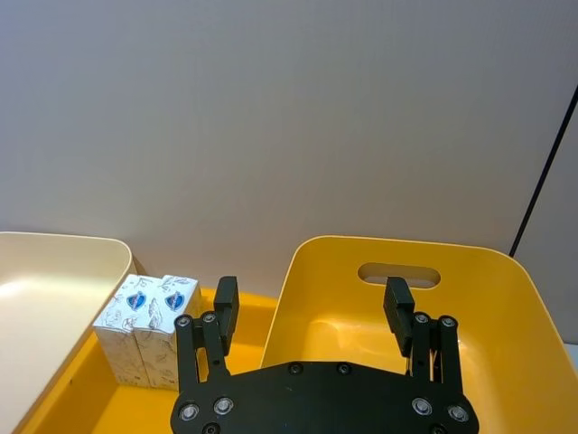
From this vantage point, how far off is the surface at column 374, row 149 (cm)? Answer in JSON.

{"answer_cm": 28.8}

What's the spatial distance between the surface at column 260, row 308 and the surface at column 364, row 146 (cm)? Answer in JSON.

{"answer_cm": 18.1}

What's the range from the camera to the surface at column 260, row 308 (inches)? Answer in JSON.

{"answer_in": 13.6}

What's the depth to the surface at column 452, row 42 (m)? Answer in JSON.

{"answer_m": 0.231}

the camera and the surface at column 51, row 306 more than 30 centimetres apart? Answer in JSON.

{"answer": true}

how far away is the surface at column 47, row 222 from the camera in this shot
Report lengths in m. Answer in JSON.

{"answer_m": 0.434}

